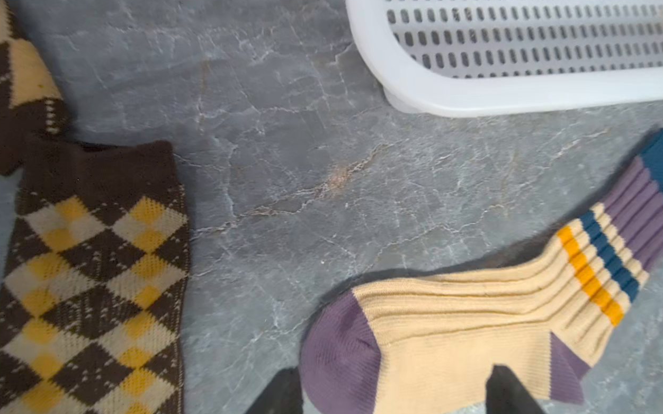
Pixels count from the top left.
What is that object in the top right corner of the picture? It's a white plastic basket or tray with rows of small slots in it.
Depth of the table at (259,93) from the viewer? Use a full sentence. Measured from the camera, the table at (259,93) is 22.3 centimetres away.
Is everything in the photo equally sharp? No, the gripper's fingertips at the bottom edge look blurry, while the things lying on the surface are fairly clear.
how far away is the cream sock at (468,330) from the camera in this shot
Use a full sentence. Measured from the camera, the cream sock at (468,330) is 21.4 centimetres away.
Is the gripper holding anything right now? It doesn't seem to be holding anything, as its two dark fingertips are spread apart at the bottom edge over a cream and purple sock.
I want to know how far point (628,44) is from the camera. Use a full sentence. Relative to the camera, point (628,44) sits at a depth of 24.6 centimetres.
